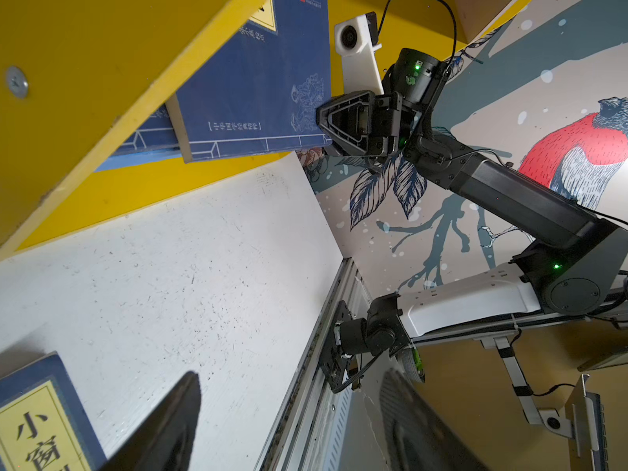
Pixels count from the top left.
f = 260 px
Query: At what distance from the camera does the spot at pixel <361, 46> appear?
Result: 11.3 inches
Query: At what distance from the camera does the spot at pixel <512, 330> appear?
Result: 30.1 inches
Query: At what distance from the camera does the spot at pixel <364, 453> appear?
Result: 20.5 inches
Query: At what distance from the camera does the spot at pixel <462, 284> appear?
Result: 18.6 inches
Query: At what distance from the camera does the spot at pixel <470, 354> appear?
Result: 36.9 inches
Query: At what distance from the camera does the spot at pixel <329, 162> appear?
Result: 30.4 inches
